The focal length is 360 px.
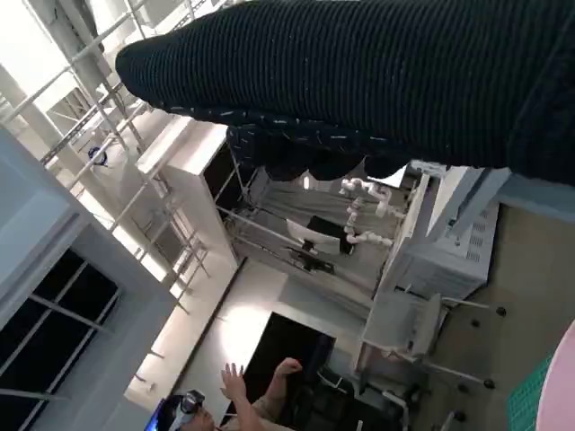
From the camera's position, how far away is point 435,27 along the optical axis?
0.198 feet

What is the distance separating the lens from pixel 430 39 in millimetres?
61

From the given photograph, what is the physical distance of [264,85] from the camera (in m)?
0.076

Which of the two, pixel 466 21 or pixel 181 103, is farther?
pixel 181 103

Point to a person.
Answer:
[241,394]

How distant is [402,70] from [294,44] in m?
0.022

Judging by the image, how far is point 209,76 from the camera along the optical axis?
0.081m

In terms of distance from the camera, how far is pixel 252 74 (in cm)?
7.7

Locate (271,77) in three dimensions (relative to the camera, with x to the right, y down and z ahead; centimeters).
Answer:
(-0.3, -2.9, 7.5)

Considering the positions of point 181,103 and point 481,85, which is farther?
point 181,103

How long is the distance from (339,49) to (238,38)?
0.075 feet

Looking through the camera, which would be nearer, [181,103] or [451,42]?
[451,42]

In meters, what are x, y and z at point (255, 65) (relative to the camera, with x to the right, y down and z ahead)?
(-0.006, -0.031, 0.076)

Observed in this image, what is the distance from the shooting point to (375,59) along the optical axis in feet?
0.214

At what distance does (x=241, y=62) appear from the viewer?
0.253ft

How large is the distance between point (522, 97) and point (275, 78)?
0.044m

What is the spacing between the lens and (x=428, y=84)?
0.203ft
